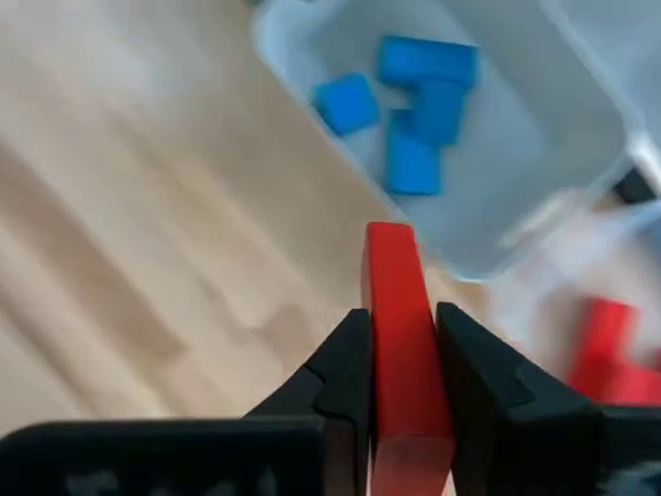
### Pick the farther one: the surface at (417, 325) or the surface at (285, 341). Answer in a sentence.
Comparing how far the surface at (417, 325) and the surface at (285, 341) are from the camera, the farther is the surface at (285, 341).

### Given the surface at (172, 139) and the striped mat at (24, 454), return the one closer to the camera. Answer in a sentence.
There isn't a striped mat in this view.

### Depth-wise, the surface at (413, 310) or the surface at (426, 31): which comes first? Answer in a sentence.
In the depth comparison of the surface at (413, 310) and the surface at (426, 31), the closer one is the surface at (413, 310).

